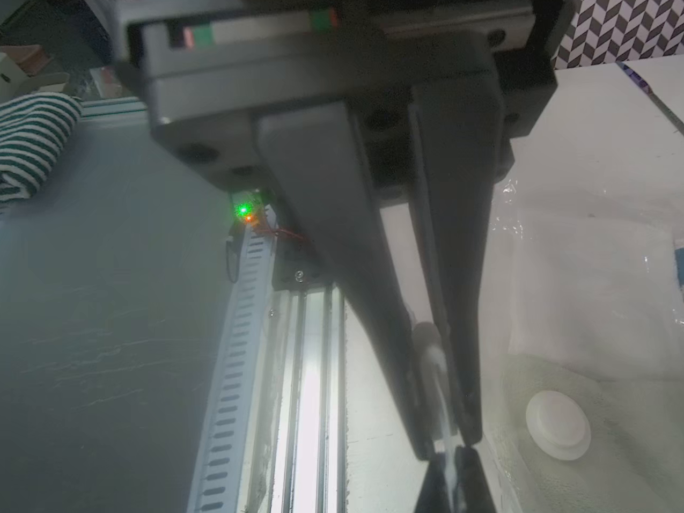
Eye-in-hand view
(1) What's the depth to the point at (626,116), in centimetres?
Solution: 49.6 cm
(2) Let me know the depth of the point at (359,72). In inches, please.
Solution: 2.9 in
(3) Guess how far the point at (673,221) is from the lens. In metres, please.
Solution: 0.376 m
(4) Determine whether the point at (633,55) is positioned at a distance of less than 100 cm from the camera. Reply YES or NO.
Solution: YES
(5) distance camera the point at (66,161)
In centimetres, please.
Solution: 67.2 cm
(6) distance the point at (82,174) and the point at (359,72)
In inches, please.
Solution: 27.5 in
